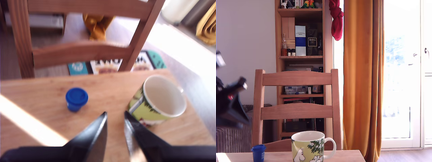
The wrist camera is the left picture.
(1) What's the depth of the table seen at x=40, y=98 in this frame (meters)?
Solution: About 0.249 metres
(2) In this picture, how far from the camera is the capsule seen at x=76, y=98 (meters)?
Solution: About 0.241 metres
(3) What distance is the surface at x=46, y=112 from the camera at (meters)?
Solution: About 0.240 metres
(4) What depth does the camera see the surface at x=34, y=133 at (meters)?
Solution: About 0.221 metres
